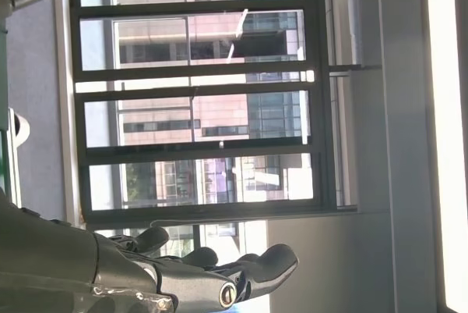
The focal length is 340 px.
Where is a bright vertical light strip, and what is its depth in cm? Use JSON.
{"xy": [451, 149], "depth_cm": 124.3}
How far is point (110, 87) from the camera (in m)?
2.150
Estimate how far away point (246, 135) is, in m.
2.130
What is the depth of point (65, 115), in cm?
198.1
